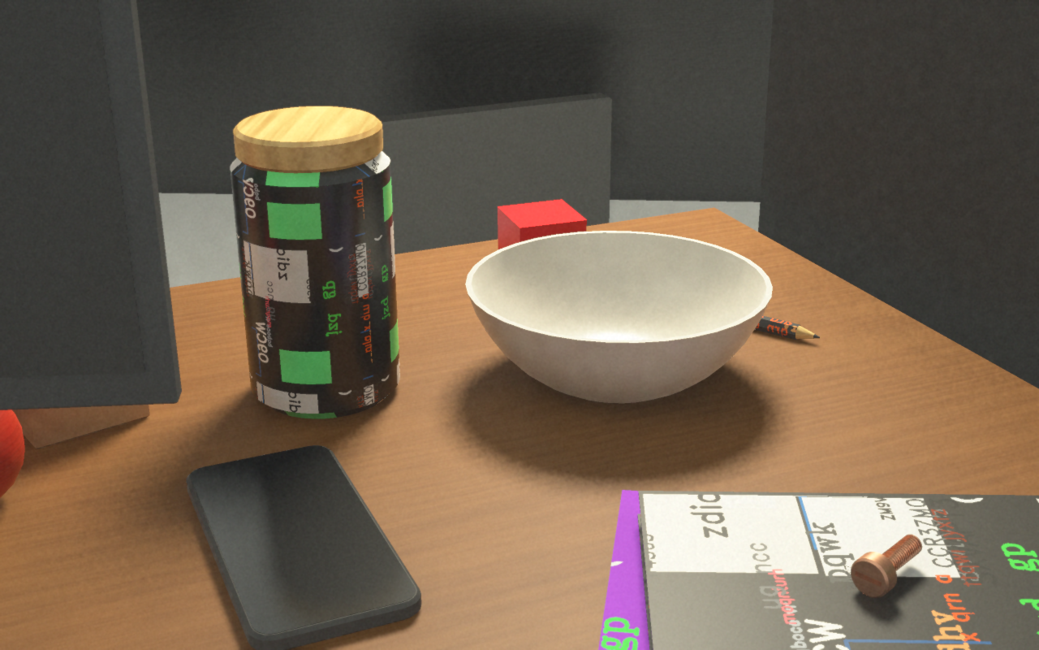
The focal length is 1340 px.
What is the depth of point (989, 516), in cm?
52.7
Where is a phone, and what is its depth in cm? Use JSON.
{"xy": [299, 548], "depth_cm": 55.2}
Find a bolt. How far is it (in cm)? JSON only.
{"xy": [884, 567], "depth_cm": 47.0}
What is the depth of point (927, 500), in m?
0.538
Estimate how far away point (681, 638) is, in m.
0.456
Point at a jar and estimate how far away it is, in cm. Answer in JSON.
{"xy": [316, 259], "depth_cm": 63.8}
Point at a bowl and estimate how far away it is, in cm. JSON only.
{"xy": [618, 305], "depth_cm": 76.8}
